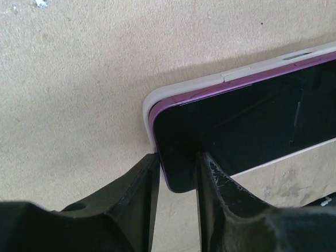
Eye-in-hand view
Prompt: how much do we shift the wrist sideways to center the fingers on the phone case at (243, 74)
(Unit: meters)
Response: Maybe 0.038 m right.

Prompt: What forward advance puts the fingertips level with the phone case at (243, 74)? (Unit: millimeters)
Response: 32 mm or so.

